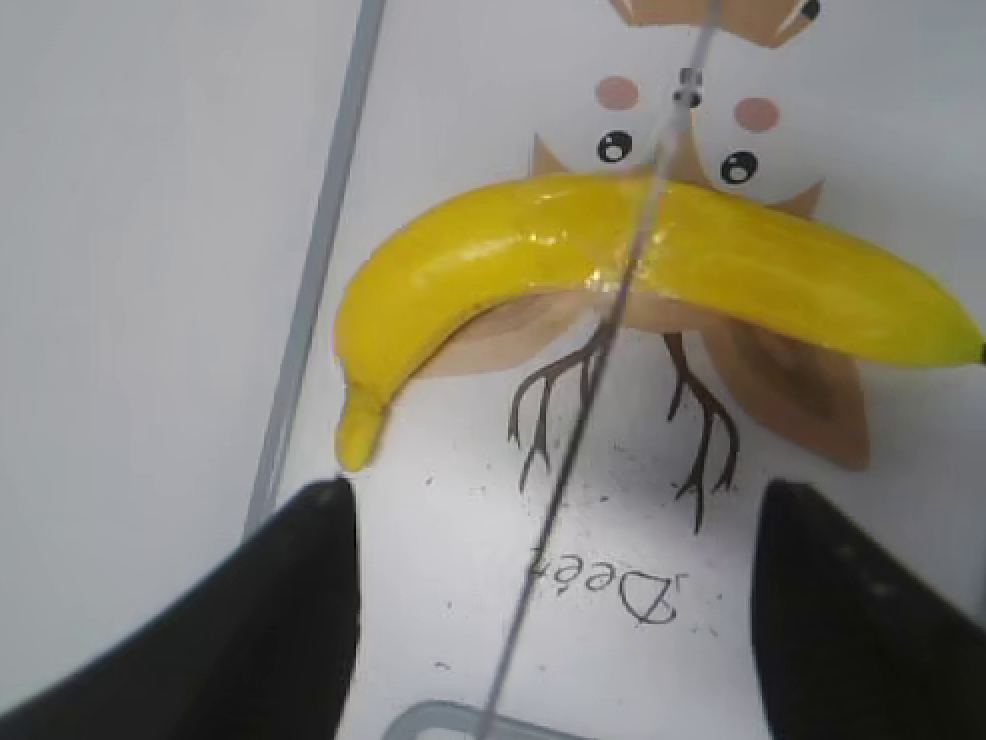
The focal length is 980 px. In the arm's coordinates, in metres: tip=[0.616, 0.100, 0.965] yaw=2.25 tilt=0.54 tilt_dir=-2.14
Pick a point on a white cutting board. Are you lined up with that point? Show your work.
White cutting board: at (473, 85)
Spot straight below the gripper: (653, 495)
Error right in the picture ≈ -0.057 m
Error up in the picture ≈ 0.128 m
Picture right, in the arm's axes = (cos(yaw), sin(yaw)) = (cos(2.25), sin(2.25)) = (-0.628, 0.778)
Picture up, in the arm's axes = (-sin(yaw), cos(yaw)) = (-0.778, -0.628)
Move = error right × picture right + error up × picture up = -0.057 × (-0.628, 0.778) + 0.128 × (-0.778, -0.628) = (-0.064, -0.125) m
Target = tip + move = (0.616, 0.100) + (-0.064, -0.125) = (0.552, -0.025) m
Distance to move = √((-0.064)² + (-0.125)²) = 0.140 m
Lined up (within 0.02 m)? 0.140 ≥ 0.02, so no
